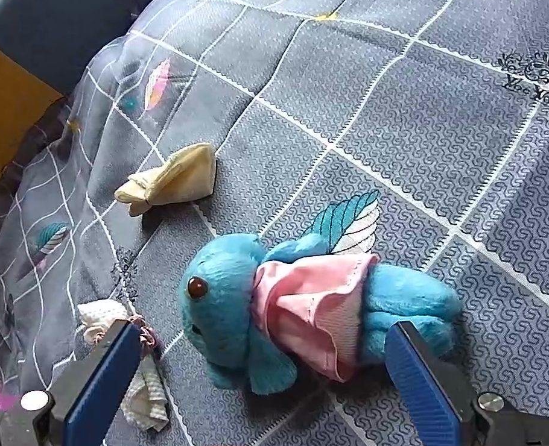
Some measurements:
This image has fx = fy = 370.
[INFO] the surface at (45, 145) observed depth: 71.3 centimetres
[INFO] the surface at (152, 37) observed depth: 45.2 centimetres
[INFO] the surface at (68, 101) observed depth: 70.8 centimetres
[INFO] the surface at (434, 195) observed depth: 18.9 centimetres
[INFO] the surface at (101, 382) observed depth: 8.2 centimetres
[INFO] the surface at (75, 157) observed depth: 58.5 centimetres
